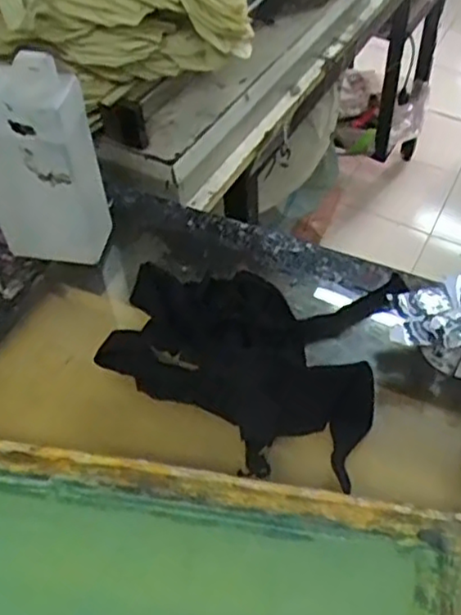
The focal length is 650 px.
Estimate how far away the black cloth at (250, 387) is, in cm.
61.6
